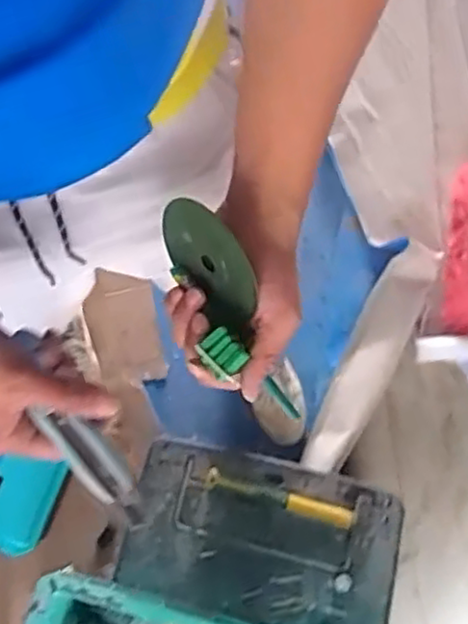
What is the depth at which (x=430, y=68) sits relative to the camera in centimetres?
149.1

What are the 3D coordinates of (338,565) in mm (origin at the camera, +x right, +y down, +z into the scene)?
(167, 406, 1111)

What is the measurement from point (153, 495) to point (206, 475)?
0.320ft

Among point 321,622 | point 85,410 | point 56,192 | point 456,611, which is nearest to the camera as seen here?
point 85,410

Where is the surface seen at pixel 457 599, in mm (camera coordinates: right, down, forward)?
(391, 501, 1218)

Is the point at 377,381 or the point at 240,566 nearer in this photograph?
the point at 240,566

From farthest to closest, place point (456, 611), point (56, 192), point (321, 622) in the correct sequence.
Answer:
point (456, 611)
point (321, 622)
point (56, 192)

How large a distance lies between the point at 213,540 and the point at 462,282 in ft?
2.218

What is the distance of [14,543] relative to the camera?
1120mm

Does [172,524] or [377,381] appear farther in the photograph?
[377,381]

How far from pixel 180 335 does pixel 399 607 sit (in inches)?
36.44

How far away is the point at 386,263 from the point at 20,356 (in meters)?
1.047

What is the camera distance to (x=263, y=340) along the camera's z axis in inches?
19.23

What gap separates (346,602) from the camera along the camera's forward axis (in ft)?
3.581

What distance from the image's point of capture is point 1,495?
1.148 meters

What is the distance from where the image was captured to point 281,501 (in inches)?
44.78

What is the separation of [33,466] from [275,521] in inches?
16.60

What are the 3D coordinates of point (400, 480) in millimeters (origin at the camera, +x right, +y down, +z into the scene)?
(315, 317, 1309)

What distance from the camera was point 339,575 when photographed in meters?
1.108

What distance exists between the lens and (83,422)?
1.553 feet

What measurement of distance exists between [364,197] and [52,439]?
1.094 metres

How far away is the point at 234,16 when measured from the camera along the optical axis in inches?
21.12

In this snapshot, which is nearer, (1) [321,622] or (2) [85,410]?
(2) [85,410]
